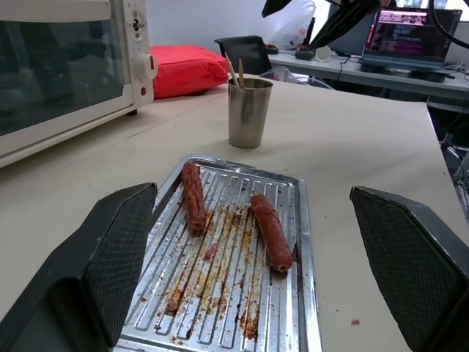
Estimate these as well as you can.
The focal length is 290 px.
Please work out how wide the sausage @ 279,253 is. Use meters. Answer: The width of the sausage @ 279,253 is 0.016 meters.
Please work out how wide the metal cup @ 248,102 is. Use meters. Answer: The width of the metal cup @ 248,102 is 0.053 meters.
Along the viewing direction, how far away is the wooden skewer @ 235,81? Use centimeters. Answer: Seen from the camera, the wooden skewer @ 235,81 lies at a depth of 39.6 centimeters.
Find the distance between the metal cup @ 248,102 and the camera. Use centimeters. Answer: The metal cup @ 248,102 has a depth from the camera of 39.0 centimeters.
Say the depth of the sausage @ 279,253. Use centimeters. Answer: The distance from the camera to the sausage @ 279,253 is 21.9 centimeters.
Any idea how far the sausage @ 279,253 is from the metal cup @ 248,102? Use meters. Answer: The segment joining the sausage @ 279,253 and the metal cup @ 248,102 has a length of 0.235 meters.
